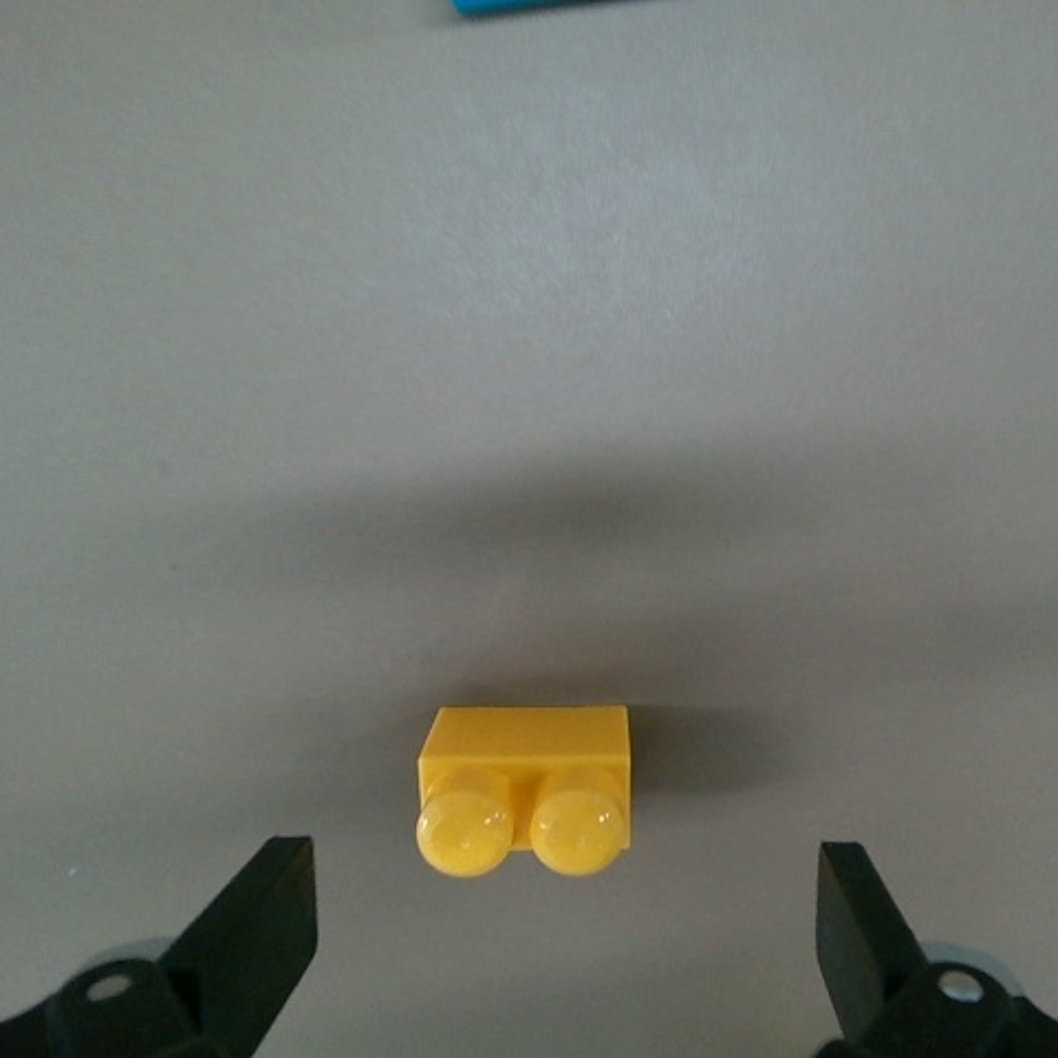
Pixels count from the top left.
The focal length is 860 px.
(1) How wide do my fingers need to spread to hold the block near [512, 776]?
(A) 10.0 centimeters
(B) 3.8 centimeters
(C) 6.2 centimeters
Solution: C
